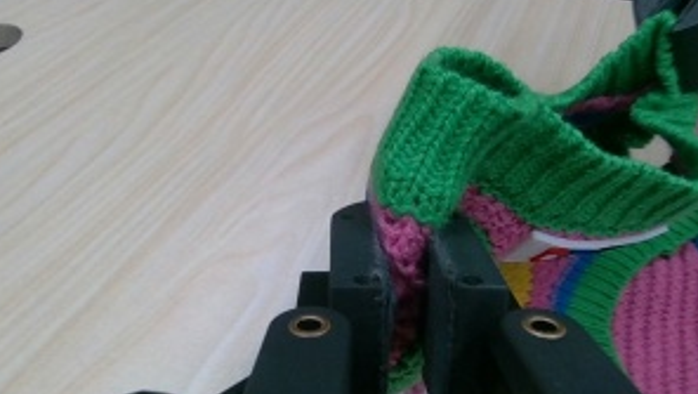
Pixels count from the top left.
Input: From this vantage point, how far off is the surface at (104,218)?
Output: The surface at (104,218) sits about 24.0 cm away.
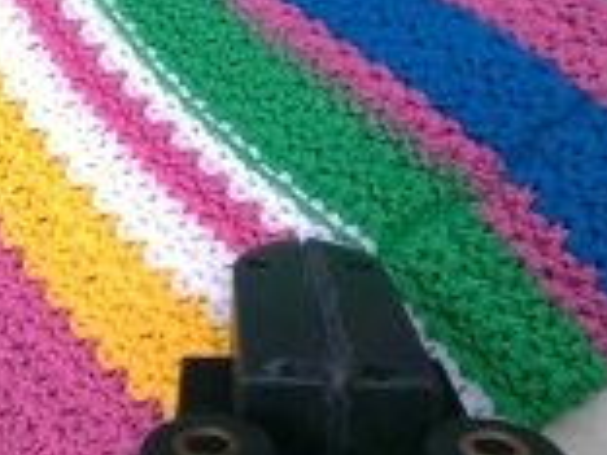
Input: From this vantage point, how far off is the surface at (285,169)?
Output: The surface at (285,169) sits about 11.9 cm away.
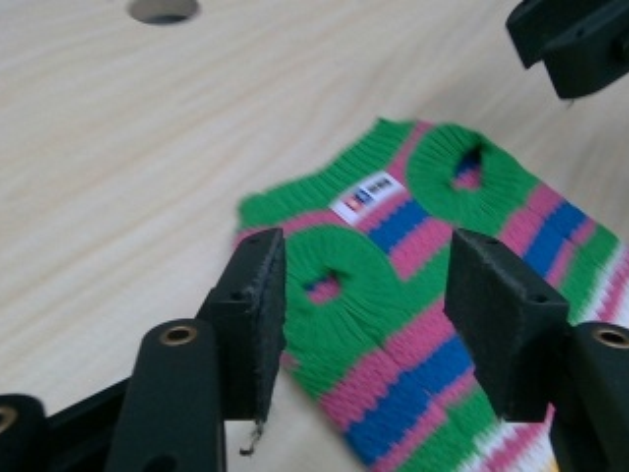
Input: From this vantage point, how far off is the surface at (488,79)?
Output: The surface at (488,79) sits about 28.6 cm away.
